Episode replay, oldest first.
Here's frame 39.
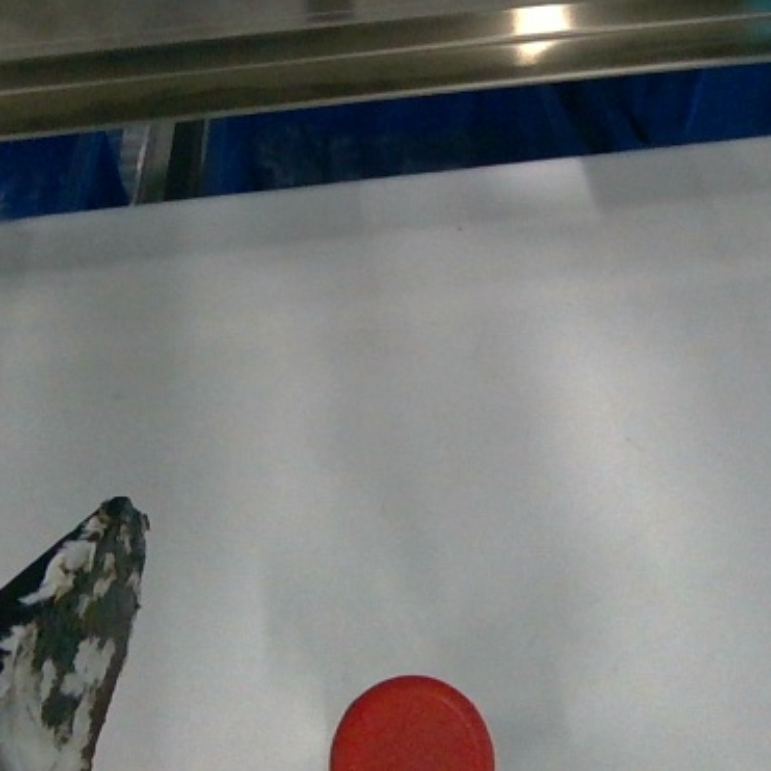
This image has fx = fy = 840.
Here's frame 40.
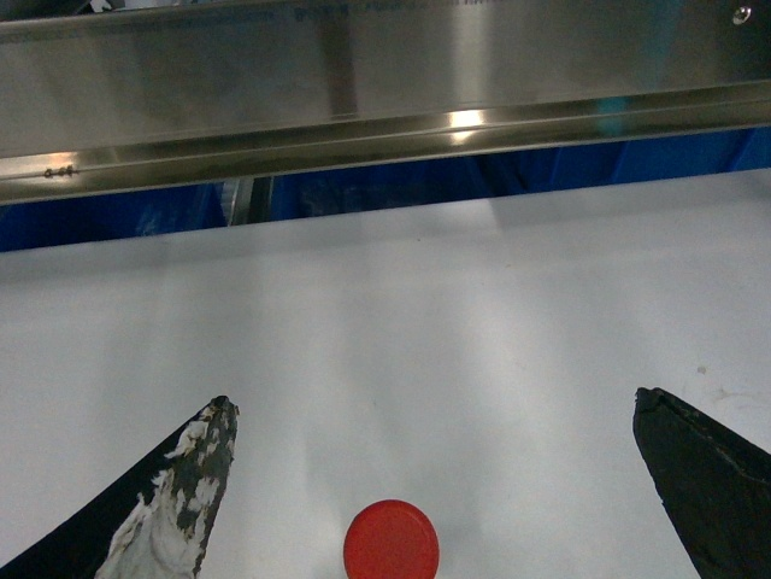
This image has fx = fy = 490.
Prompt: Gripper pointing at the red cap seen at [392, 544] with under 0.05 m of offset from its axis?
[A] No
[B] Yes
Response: [A] No

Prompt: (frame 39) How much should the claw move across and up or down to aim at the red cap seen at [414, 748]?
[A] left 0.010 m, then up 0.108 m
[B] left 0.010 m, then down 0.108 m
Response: [B] left 0.010 m, then down 0.108 m

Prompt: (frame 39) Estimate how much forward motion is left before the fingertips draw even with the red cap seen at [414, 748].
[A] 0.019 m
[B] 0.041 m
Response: [B] 0.041 m

